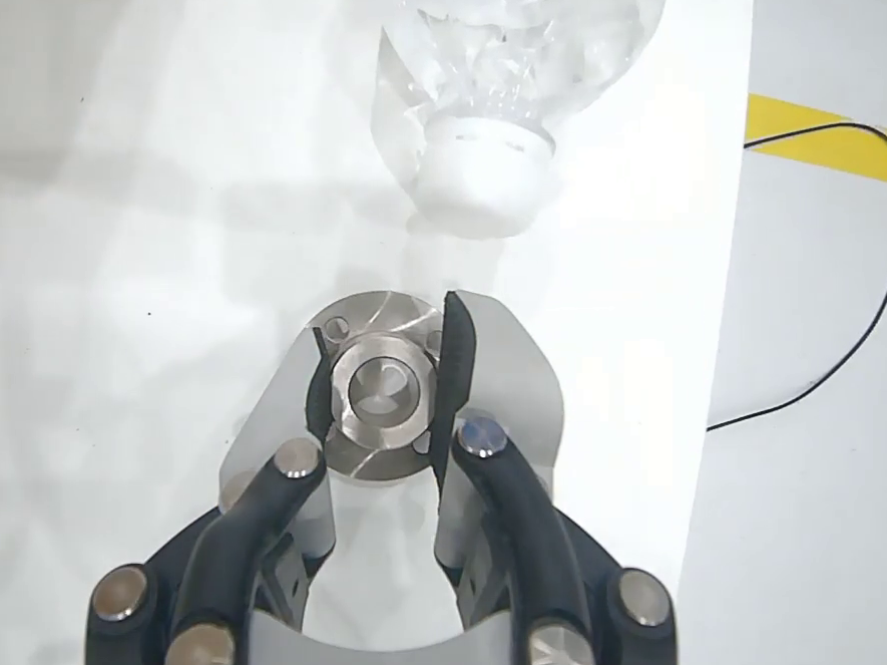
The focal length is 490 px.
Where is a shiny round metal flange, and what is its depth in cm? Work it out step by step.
Location: (382, 340)
Opposite edges: (373, 291), (393, 479)
Size in the image = √((393 − 373)² + (479 − 291)²) = 189 px
True size ≈ 4.9 cm
Distance = focal length × true size / size in the image = 490 × 4.9 / 189 = 12.7 cm
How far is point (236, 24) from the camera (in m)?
0.151
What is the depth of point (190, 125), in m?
0.150
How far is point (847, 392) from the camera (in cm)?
76.3
